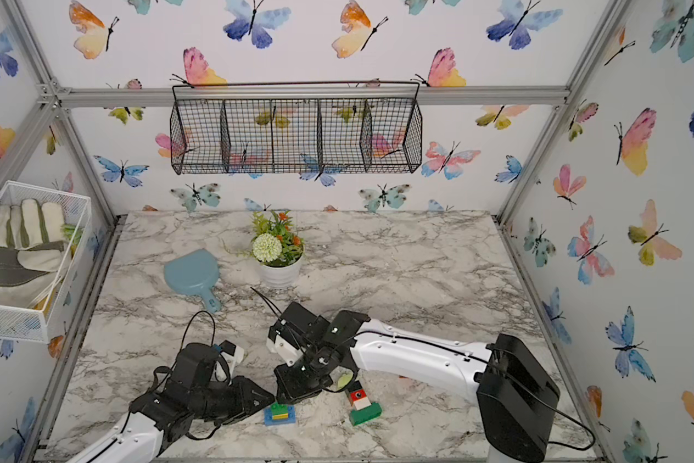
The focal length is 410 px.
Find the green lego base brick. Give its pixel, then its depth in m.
(361, 416), 0.852 m
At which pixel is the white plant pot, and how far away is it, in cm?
(273, 275), 103.2 cm
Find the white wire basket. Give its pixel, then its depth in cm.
(32, 254), 76.7 cm
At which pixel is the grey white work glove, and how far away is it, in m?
(32, 254), 0.767 m
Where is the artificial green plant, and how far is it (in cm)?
(274, 244), 93.3 cm
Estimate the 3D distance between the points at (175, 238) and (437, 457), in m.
0.858
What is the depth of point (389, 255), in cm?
115.5
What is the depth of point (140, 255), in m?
1.150
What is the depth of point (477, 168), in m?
1.137
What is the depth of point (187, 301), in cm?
105.6
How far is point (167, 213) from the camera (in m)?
1.260
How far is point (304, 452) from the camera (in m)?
0.827
